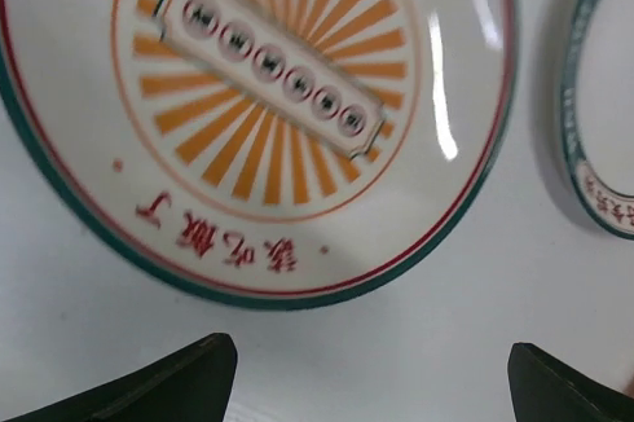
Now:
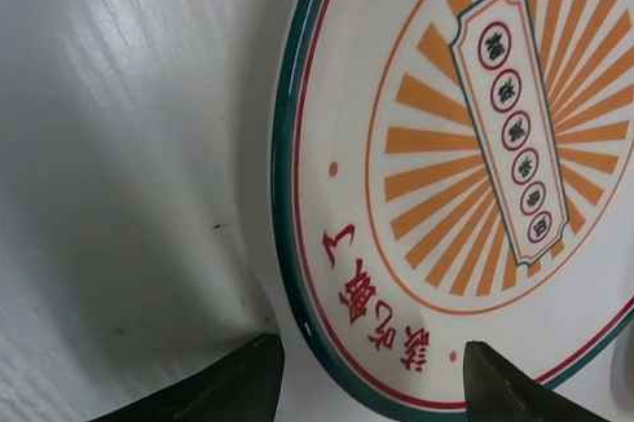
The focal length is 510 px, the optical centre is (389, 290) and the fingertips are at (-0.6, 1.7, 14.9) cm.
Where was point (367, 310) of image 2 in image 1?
[214, 243]
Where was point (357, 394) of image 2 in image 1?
[242, 304]
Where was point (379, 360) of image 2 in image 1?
[245, 274]
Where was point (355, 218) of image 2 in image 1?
[164, 187]
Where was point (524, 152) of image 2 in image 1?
[289, 74]
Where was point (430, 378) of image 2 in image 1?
[307, 272]
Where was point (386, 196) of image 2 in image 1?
[184, 161]
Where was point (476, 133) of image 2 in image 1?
[230, 85]
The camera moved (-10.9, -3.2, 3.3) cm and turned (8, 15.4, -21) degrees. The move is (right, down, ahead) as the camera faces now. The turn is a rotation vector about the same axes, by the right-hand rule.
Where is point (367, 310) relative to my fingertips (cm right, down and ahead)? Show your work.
Same point in image 1: (214, 243)
Lens distortion: small
Corrected for the turn = (214, 243) rotated by (-8, -15.4, 21) degrees = (68, 218)
Disparity in x = 68 - 367 = -299 px
Pixels from centre = 68 - 389 = -321 px
Depth = (focal length * move right - pixels from centre * move ahead) / disparity = (510 * (-10.9) - (-321) * 3.3) / (-299) = (-5559 - (-1059.3)) / (-299) = -4499.7 / (-299) = 15.0 cm
Right of the camera = (x - centre x) * depth / focal length = (367 - 389) * 15.0 / 510 = -0.6 cm
Down from the camera = (y - centre y) * depth / focal length = (310 - 290) * 15.0 / 510 = 0.6 cm
Offset = (right, down, depth) - fingertips = (-0.6, 0.6, 15.0) - (-0.6, 1.7, 14.9) = (0.0, -1.1, 0.1) cm
Between the fingers? maybe
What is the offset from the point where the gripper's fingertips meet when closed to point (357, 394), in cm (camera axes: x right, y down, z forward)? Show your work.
Same point in image 1: (242, 304)
Lens distortion: small
Corrected for the turn = (242, 304) rotated by (-8, -15.4, 21) degrees = (70, 293)
Disparity in x = 70 - 357 = -287 px
Pixels from centre = 70 - 389 = -319 px
Depth = (focal length * move right - pixels from centre * move ahead) / disparity = (510 * (-10.9) - (-319) * 3.3) / (-287) = (-5559 - (-1052.7)) / (-287) = -4506.3 / (-287) = 15.7 cm
Right of the camera = (x - centre x) * depth / focal length = (357 - 389) * 15.7 / 510 = -1.0 cm
Down from the camera = (y - centre y) * depth / focal length = (394 - 290) * 15.7 / 510 = 3.2 cm
Offset = (right, down, depth) - fingertips = (-1.0, 3.2, 15.7) - (-0.6, 1.7, 14.9) = (-0.4, 1.5, 0.8) cm
Between the fingers? maybe
